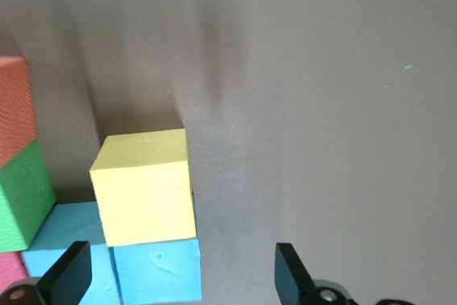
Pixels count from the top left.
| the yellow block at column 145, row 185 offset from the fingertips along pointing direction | 2.3 cm |
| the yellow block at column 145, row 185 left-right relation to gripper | Left |
